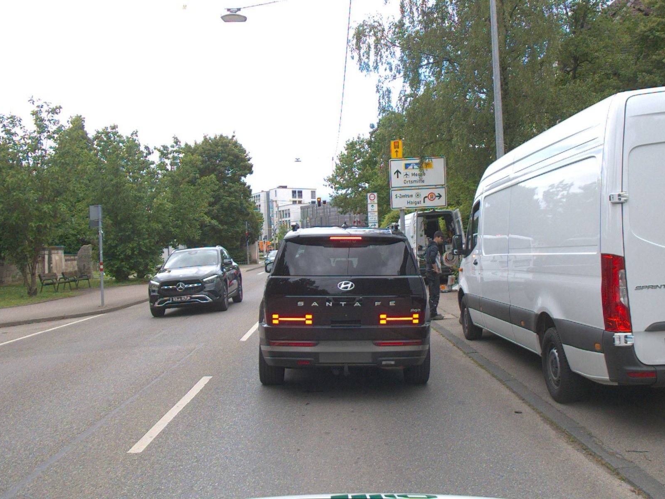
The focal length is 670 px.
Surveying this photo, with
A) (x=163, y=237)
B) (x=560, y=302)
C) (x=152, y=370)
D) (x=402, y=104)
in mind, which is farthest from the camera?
(x=163, y=237)

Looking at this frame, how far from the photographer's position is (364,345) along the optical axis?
6.70 metres

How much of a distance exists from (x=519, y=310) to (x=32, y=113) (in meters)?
20.2

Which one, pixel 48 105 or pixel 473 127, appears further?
pixel 48 105

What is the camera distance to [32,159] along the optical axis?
869 inches

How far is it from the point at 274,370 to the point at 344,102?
1713 cm

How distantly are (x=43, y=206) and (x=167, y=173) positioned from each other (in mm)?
13957

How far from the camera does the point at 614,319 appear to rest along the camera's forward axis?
5.19m

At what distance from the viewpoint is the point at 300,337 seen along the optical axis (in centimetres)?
665

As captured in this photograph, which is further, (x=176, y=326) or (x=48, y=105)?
(x=48, y=105)

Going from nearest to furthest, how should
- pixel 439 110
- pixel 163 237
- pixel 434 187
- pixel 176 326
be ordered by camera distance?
pixel 176 326, pixel 439 110, pixel 434 187, pixel 163 237

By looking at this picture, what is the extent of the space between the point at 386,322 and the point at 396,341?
8.3 inches

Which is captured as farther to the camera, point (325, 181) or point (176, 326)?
point (325, 181)

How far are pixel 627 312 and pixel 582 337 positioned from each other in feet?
2.57

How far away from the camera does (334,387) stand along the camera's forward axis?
6.75 m

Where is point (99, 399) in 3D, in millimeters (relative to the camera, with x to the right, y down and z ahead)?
(-2379, 1462, 6931)

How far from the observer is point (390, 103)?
24.7 metres

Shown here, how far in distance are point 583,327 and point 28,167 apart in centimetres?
2280

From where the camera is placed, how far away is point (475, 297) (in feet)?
33.1

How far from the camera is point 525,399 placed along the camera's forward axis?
6.71 m

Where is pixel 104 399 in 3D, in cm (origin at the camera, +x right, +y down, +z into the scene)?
(-232, 146, 692)

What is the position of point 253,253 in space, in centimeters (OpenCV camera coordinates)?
(-903, 45, 7739)

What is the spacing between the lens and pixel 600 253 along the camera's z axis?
209 inches
